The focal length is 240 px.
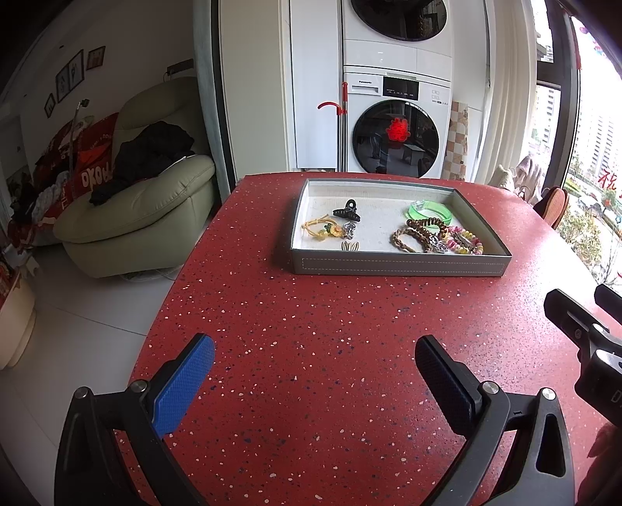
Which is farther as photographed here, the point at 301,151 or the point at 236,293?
the point at 301,151

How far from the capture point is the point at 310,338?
0.711 ft

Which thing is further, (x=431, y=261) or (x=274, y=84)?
(x=274, y=84)

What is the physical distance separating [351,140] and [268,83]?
1.848 feet

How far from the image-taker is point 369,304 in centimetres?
24.4

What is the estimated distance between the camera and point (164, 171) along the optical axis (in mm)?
848

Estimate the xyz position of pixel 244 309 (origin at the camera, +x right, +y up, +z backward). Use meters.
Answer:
(-0.073, -0.046, -0.246)

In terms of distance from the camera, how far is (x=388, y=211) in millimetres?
381

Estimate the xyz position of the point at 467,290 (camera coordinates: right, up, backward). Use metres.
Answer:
(0.187, -0.029, -0.249)

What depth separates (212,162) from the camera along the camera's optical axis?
3.309ft

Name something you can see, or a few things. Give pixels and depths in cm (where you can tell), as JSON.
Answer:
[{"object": "pink-yellow bead bracelet", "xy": [467, 241]}, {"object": "cream sofa", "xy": [148, 210], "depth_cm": 75.6}, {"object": "yellow hair tie", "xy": [323, 229]}, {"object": "red speckled table", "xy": [311, 331], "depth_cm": 22.2}, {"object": "green bangle", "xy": [430, 206]}, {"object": "grey tray", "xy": [400, 266], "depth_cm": 26.0}]

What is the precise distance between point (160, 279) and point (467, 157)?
1.95m

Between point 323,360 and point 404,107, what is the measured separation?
1302 millimetres

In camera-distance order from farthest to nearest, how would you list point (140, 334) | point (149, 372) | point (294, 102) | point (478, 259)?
point (294, 102)
point (140, 334)
point (478, 259)
point (149, 372)

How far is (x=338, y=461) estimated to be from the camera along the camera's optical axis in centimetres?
13.2

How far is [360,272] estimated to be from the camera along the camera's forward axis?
270 mm

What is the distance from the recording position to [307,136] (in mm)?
1192

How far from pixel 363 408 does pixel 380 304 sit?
11.2 cm
